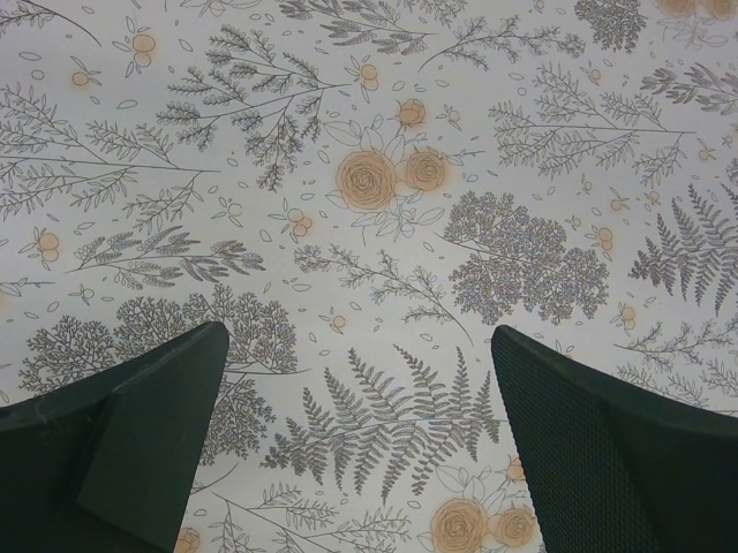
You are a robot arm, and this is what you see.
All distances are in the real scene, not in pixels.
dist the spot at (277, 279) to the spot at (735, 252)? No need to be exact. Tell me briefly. Roughly 0.35 m in a straight line.
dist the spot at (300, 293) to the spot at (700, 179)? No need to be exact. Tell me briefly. Roughly 0.32 m in a straight line.
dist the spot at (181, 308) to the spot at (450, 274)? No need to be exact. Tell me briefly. Roughly 0.17 m in a straight line.
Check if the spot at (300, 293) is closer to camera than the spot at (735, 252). yes
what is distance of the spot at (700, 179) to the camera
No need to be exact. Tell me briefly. It's about 0.34 m away.
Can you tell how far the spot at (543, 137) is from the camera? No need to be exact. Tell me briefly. 0.32 m.
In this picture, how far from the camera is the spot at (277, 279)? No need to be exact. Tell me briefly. Roughly 0.28 m.
